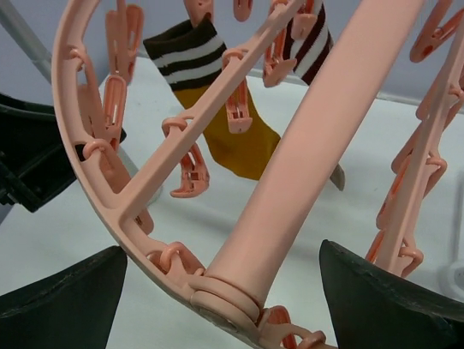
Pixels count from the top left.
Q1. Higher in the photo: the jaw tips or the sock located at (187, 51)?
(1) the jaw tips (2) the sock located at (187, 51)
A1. 2

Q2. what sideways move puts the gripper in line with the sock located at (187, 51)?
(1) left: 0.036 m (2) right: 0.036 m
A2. 1

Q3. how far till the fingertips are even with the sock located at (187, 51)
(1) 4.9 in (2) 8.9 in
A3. 2

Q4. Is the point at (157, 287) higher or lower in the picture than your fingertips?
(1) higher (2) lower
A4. 2

